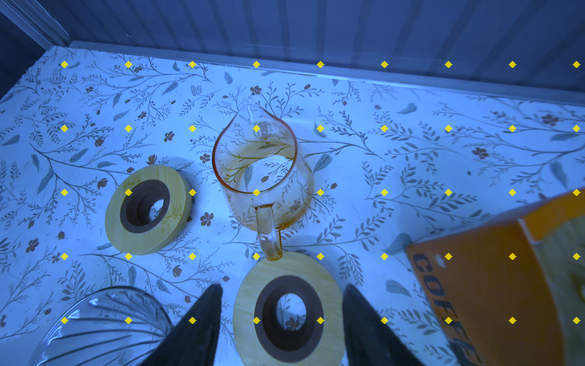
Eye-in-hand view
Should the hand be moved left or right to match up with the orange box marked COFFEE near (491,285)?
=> Going by the photo, right.
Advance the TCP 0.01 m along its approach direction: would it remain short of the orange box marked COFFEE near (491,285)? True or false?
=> True
